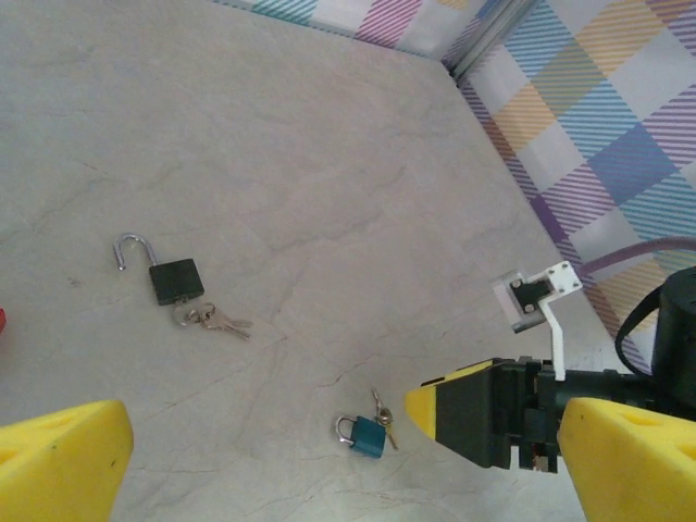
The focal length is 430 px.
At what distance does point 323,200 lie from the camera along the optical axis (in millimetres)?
438

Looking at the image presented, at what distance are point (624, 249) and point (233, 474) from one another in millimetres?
618

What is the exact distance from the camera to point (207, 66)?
0.449 meters

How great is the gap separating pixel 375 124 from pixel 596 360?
16.49 inches

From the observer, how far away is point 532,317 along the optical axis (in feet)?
0.920

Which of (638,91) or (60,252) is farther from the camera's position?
(638,91)

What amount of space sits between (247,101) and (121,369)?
0.998 ft

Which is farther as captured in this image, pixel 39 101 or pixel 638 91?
pixel 638 91

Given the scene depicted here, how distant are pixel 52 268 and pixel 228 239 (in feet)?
0.414

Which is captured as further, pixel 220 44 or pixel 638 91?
pixel 638 91

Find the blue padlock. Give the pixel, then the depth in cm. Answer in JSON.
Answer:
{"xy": [361, 436], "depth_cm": 31.9}

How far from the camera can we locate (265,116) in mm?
457

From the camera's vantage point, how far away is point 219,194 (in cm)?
37.5

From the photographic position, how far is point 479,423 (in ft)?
0.859

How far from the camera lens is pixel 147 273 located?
1.014 feet

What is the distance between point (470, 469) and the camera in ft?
1.199

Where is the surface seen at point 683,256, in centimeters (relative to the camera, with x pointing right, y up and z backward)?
(47.6, 0.9, -58.8)

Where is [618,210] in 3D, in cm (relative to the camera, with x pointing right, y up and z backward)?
(42.1, 7.9, -64.4)

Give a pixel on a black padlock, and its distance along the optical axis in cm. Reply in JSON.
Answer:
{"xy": [175, 281], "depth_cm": 30.4}
